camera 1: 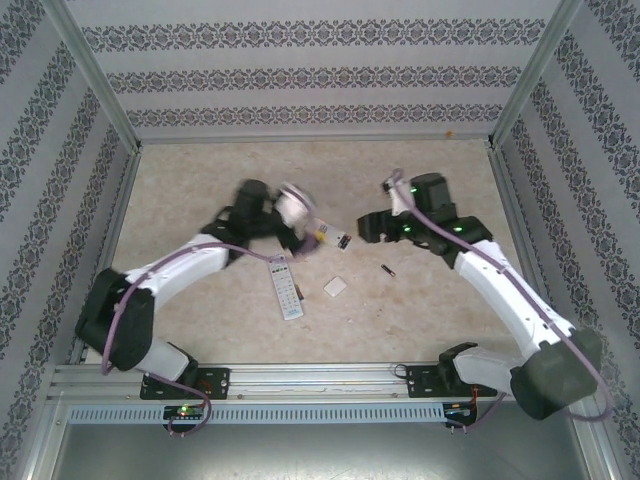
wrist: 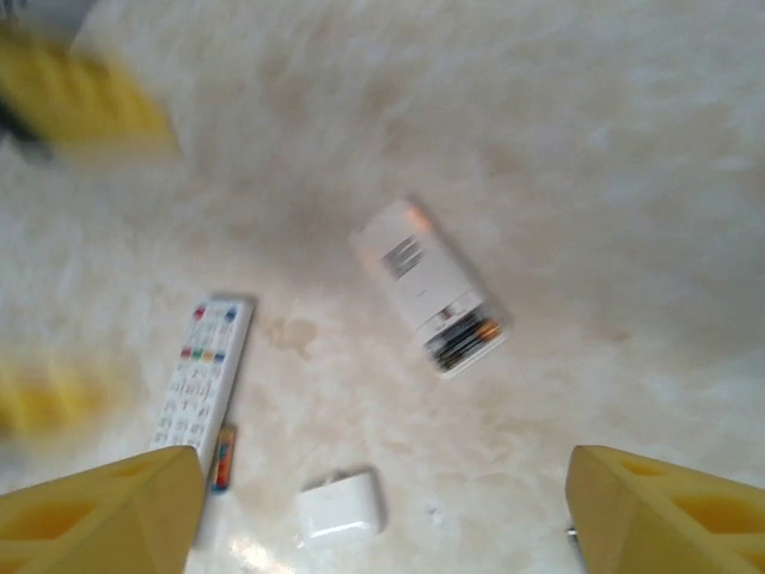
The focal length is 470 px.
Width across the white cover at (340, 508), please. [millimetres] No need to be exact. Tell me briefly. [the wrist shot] Roughly 36 mm.
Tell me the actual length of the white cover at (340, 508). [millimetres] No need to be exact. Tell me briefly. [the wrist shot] close to 53 mm
